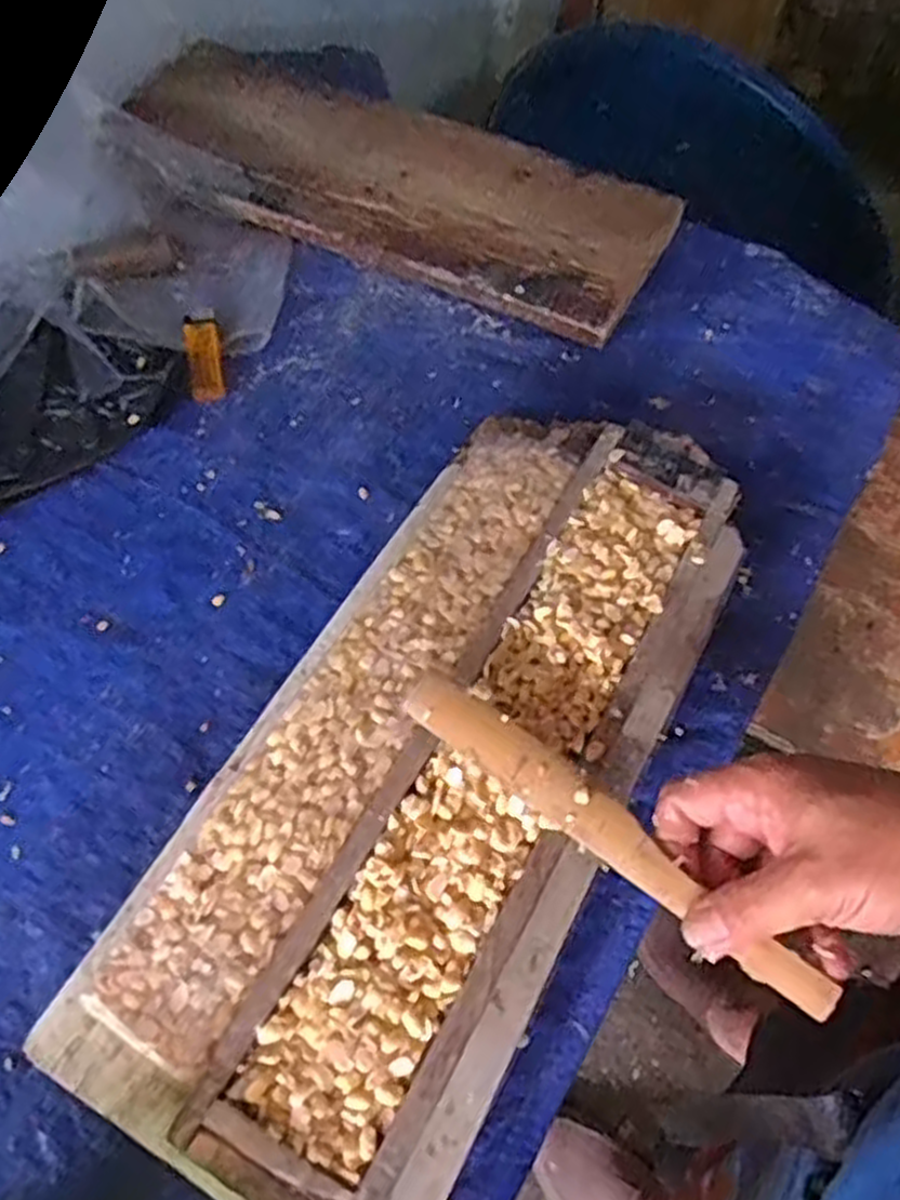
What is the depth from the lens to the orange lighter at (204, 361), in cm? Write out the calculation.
Edges: (199, 319), (209, 403)
Actual size across the line of sight ≈ 6.1 cm
Apparent size = sqrt((209 - 199)^2 + (403 - 319)^2) = 85 px
Focal length ≈ 850 px
Depth = focal length * actual size / apparent size = 850 * 6.1 / 85 = 61.0 cm
